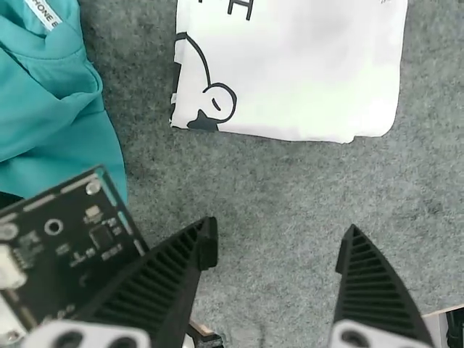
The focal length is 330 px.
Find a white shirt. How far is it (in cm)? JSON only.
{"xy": [291, 65], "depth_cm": 22.8}
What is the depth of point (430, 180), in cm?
27.7
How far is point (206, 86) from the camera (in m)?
0.225
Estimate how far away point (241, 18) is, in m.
0.221
